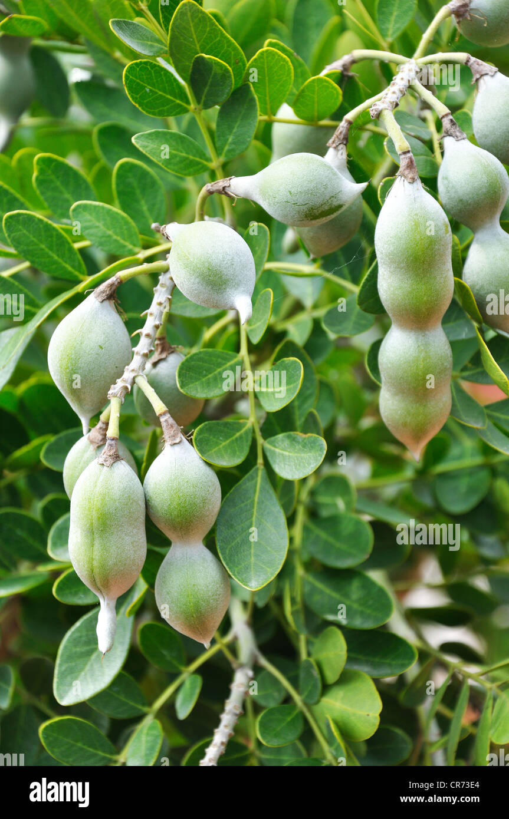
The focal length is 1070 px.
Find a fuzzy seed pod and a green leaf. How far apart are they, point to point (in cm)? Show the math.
Fuzzy seed pod: pixel (414, 312), depth ≈ 26.9 cm
Green leaf: pixel (252, 531), depth ≈ 28.1 cm
Offset across the image ≈ 6.9 cm
Depth offset = 28.1 − 26.9 = 1.2 cm
Distance = √(offset across the image² + depth offset²) = √(6.9² + 1.2²) = 7.0 cm
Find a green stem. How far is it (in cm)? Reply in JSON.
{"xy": [250, 393], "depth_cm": 30.0}
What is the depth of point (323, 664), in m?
0.320
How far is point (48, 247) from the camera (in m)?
0.309
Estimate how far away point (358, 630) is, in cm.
33.3
